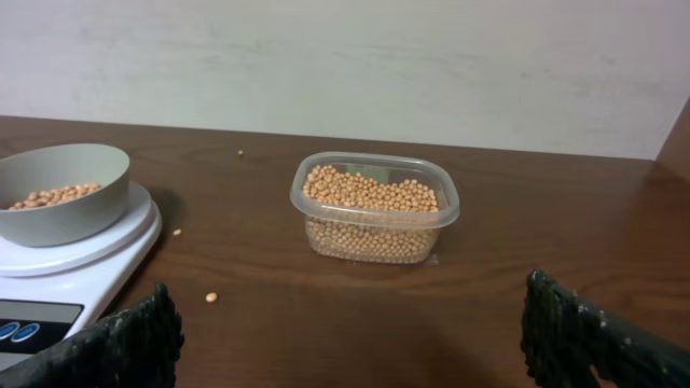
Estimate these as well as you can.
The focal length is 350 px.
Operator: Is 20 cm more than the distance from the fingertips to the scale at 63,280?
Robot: no
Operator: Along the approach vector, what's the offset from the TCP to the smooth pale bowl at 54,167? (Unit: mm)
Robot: Still 244 mm.
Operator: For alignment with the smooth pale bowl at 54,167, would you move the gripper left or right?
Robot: My answer: left.
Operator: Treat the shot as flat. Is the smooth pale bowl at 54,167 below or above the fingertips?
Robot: In the shot, the smooth pale bowl at 54,167 is above the fingertips.
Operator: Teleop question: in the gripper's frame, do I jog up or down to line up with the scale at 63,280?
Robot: The gripper should go down.
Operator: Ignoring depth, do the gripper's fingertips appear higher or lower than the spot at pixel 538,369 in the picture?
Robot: The gripper's fingertips are higher in the picture.
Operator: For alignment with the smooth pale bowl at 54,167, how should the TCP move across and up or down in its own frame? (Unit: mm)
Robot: Move 283 mm left and 47 mm down.
